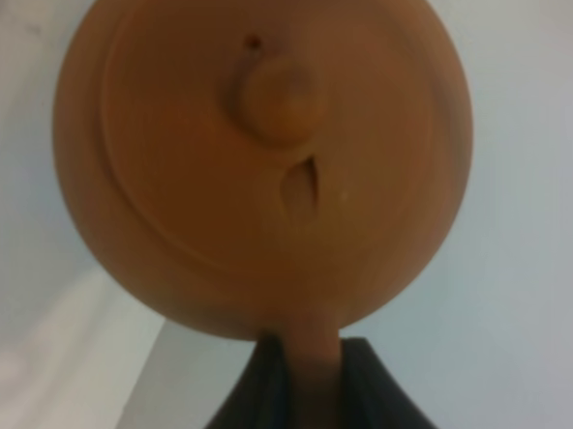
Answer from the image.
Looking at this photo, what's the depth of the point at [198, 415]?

36.5 cm

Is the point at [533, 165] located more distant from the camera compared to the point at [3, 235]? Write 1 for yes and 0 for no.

1

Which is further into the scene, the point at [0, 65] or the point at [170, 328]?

The point at [170, 328]

